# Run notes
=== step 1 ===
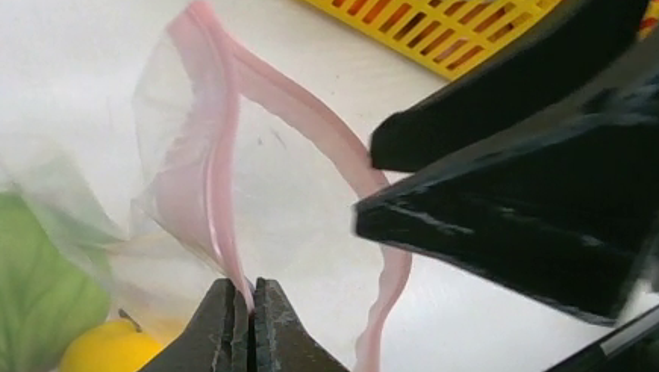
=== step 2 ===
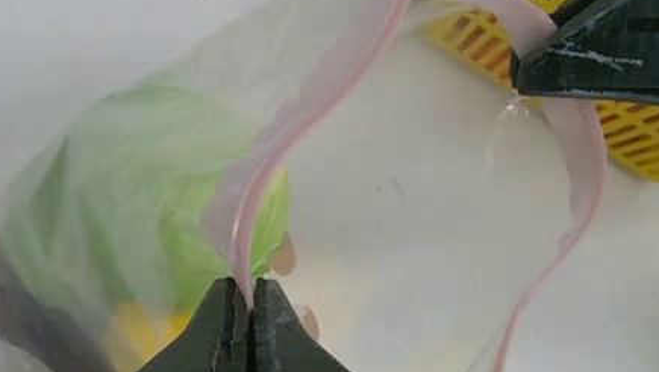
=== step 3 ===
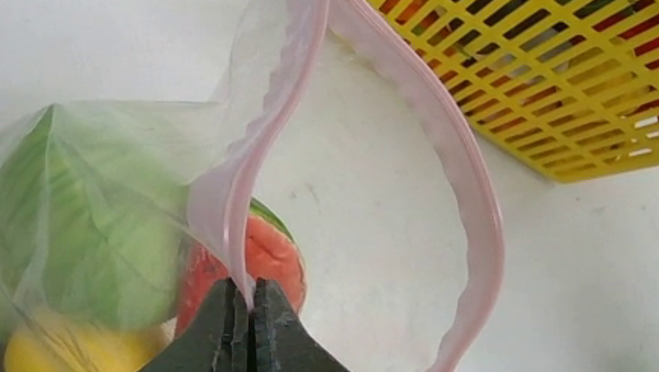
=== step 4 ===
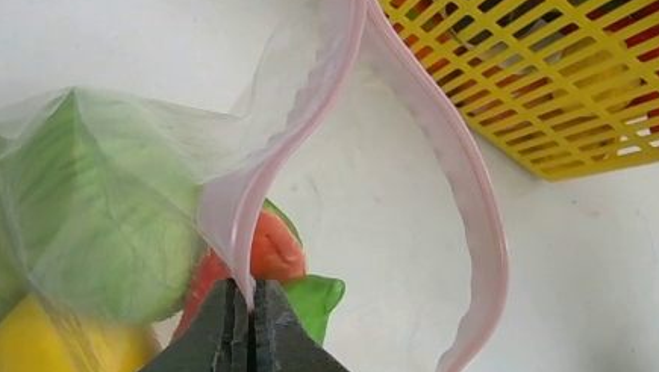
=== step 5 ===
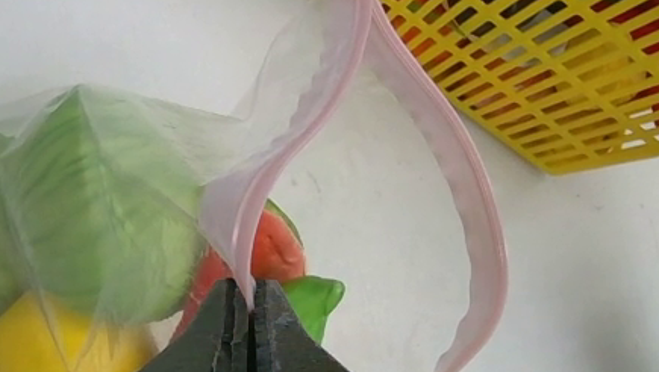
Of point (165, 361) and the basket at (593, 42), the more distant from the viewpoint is the basket at (593, 42).
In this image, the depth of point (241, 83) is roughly 48.2 centimeters.
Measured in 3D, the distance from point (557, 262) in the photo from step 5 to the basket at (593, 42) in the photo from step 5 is 21.8 centimeters.
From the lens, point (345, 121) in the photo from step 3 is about 52.2 centimeters away.
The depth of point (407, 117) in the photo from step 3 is 54.9 centimeters.
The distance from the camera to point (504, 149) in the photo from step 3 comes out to 57.4 centimeters.
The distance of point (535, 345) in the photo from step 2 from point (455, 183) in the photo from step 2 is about 14.3 centimeters.
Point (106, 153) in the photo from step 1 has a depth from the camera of 40.9 centimeters.
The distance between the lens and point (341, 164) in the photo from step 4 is 50.9 centimeters.
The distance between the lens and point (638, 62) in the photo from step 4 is 43.0 centimeters.
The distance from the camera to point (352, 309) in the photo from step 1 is 45.2 centimeters.
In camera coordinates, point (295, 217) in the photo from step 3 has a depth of 47.7 centimeters.
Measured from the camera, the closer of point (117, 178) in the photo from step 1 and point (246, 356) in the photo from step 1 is point (246, 356) in the photo from step 1.
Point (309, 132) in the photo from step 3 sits 50.2 centimeters from the camera.
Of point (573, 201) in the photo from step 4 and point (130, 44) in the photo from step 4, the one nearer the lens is point (130, 44) in the photo from step 4.
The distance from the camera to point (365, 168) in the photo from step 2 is 51.5 centimeters.
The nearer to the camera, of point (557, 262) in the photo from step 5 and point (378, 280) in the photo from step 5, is point (378, 280) in the photo from step 5.
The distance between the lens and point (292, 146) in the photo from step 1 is 48.0 centimeters.
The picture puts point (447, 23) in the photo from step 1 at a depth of 51.8 centimeters.
